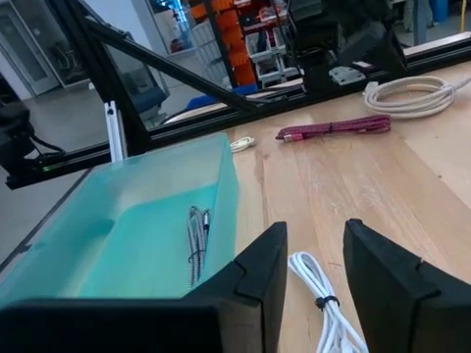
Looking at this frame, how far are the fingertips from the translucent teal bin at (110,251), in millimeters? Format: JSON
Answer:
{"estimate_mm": 342}
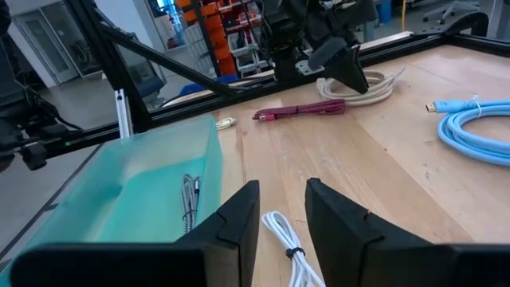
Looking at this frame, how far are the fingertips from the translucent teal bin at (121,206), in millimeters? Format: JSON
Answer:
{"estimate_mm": 348}
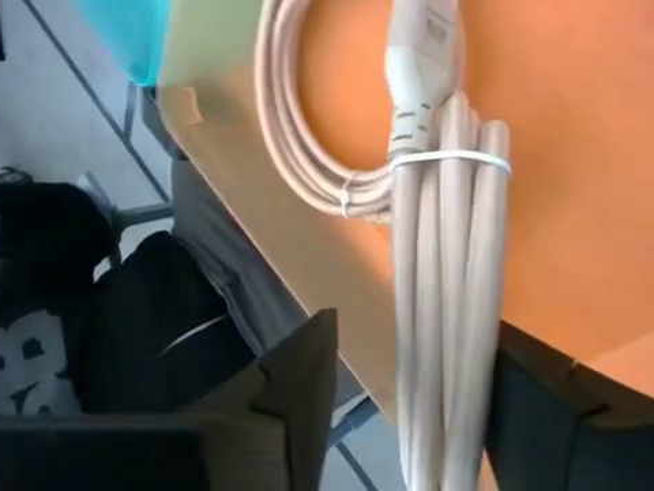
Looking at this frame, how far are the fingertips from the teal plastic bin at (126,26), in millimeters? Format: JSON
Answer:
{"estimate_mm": 260}
